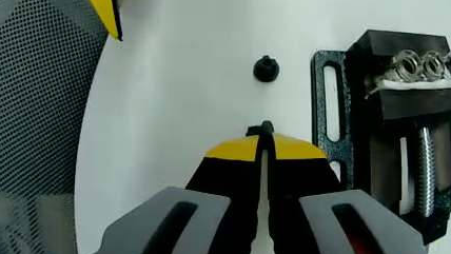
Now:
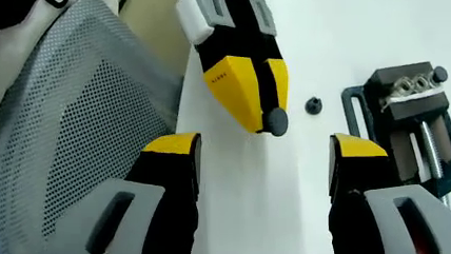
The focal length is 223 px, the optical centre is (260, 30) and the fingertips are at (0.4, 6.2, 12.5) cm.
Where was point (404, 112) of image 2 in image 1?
[399, 108]
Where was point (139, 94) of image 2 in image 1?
[67, 31]
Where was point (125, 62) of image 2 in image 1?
out of view
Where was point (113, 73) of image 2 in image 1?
[39, 4]
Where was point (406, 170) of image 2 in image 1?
[382, 193]
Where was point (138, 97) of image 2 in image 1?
[65, 34]
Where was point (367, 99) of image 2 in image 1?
[347, 74]
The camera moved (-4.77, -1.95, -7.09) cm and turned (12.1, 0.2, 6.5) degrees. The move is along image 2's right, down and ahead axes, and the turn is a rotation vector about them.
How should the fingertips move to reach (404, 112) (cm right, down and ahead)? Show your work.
Same point in image 1: (399, 108)
Lens distortion: too large to triangulate
Depth by eye: about 16.7 cm
Right of the camera: about 13.4 cm
Down from the camera: about 7.6 cm
Offset = (right, down, depth) - fingertips = (13.4, 7.6, 16.7) - (0.4, 6.2, 12.5) = (13.0, 1.4, 4.2) cm
Is that point where the fingertips would close? no
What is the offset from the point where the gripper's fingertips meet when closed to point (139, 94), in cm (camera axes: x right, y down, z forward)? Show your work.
Same point in image 1: (67, 31)
Lens distortion: too large to triangulate
Depth by eye: about 21.6 cm
Right of the camera: about -13.4 cm
Down from the camera: about 7.1 cm
Offset = (right, down, depth) - fingertips = (-13.4, 7.1, 21.6) - (0.4, 6.2, 12.5) = (-13.8, 0.9, 9.1) cm
Is that point where the fingertips would close? no
